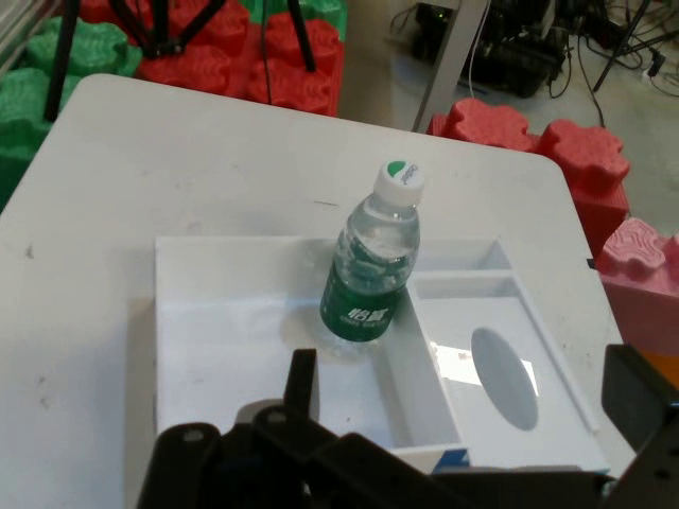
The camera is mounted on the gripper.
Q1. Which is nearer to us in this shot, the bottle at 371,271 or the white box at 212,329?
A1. The bottle

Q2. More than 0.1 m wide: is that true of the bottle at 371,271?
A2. No

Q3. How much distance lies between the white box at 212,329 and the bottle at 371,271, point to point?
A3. 0.162 m

